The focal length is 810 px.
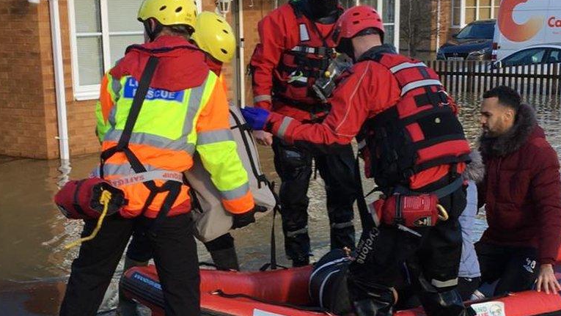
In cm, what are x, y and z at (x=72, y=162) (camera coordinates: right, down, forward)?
(-270, 6, 1056)

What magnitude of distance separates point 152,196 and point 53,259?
295 cm

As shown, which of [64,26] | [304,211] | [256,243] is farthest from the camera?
[64,26]

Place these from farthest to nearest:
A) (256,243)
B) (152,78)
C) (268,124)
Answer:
1. (256,243)
2. (268,124)
3. (152,78)

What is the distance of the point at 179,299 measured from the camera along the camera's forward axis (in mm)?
3993

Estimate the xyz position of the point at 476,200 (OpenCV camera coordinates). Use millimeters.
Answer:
(1207, 262, 4986)

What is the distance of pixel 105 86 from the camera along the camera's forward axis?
403 centimetres

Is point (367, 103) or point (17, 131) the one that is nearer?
point (367, 103)

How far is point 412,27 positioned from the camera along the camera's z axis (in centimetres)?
3155

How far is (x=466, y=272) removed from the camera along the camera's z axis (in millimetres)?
4908

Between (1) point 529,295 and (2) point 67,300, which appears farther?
(1) point 529,295

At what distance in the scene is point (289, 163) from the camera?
5.68 metres

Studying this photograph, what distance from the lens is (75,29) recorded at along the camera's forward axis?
10706 millimetres

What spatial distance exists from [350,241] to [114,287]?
172 cm

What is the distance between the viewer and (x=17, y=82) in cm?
1069

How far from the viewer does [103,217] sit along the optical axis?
12.2ft

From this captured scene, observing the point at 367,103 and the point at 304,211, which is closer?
the point at 367,103

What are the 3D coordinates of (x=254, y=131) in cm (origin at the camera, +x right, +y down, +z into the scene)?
(-16, -16, 497)

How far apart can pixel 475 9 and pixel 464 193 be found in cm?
3132

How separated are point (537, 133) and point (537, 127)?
6 centimetres

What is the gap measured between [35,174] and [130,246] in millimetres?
5107

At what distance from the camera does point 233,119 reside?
4859mm

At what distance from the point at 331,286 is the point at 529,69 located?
48.0 feet
